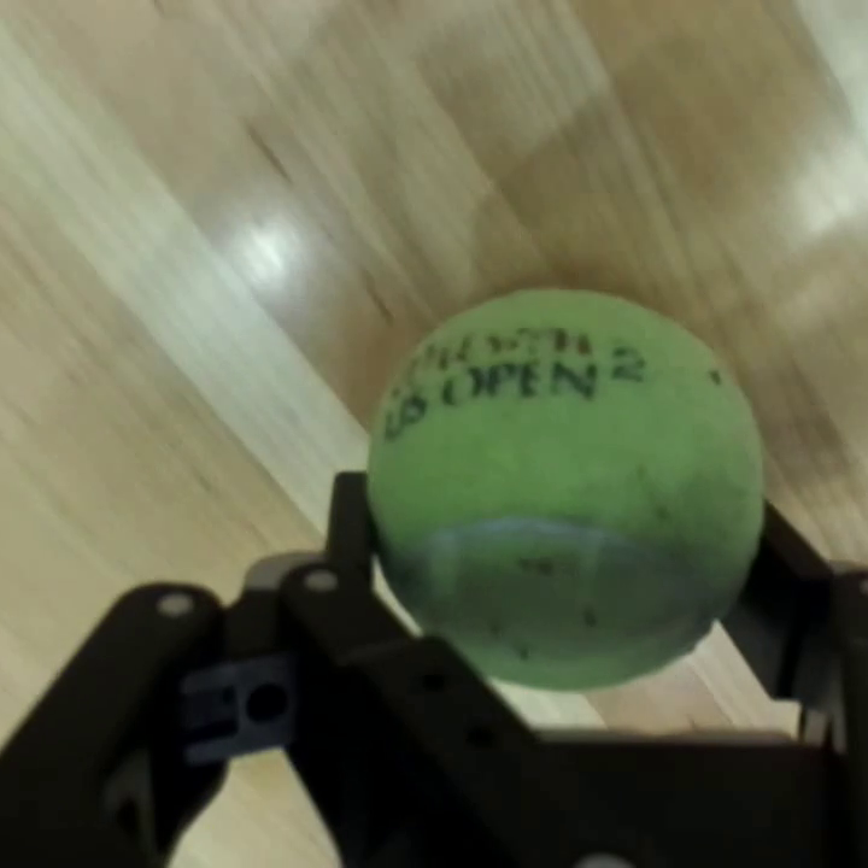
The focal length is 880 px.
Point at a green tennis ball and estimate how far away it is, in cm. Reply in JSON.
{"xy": [567, 458], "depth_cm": 11.7}
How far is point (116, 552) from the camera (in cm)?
23.3
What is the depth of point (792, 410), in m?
0.170
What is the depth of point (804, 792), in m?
0.087
